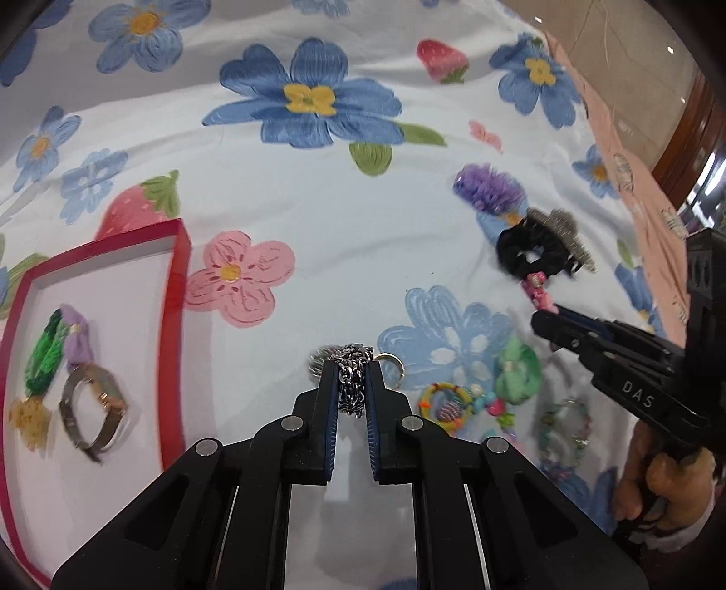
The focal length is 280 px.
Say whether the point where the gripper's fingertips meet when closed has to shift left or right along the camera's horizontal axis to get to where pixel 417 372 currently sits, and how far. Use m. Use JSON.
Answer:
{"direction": "right", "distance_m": 0.041}

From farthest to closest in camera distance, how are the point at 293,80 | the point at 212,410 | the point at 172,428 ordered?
the point at 293,80, the point at 212,410, the point at 172,428

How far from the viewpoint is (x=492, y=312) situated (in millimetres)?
198

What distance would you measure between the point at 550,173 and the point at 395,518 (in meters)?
0.61

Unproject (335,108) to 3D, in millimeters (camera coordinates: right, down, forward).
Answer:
(-21, -270, 331)

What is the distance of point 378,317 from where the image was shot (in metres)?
0.18

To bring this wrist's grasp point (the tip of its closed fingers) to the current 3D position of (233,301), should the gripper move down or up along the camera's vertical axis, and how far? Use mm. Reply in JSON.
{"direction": "up", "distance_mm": 33}

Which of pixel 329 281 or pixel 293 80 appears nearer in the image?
pixel 329 281

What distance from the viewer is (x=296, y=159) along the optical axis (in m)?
0.25

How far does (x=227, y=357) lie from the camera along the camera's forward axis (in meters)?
0.15

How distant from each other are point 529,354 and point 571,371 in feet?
0.19

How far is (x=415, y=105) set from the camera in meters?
0.38

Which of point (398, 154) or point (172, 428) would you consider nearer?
point (172, 428)

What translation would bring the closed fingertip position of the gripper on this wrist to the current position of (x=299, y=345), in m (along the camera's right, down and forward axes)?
(-0.030, -0.007, 0.033)

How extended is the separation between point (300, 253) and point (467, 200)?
195 mm

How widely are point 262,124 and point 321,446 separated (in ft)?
1.11

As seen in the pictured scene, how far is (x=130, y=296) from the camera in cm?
16.2

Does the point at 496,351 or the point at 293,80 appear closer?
the point at 496,351

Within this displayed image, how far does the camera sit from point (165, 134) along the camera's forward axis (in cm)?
23.9

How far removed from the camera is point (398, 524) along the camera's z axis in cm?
10.9

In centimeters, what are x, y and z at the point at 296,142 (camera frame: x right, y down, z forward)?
(-5.8, -17.0, 26.6)

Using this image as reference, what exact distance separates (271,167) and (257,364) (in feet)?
0.61

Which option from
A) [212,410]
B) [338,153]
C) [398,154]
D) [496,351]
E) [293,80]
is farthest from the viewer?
[293,80]

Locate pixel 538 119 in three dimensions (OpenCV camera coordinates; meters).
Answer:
(0.395, -0.376, 0.395)

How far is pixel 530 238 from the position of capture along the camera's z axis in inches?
8.73

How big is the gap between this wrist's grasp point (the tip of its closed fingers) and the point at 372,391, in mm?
33

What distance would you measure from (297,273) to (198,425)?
0.12m
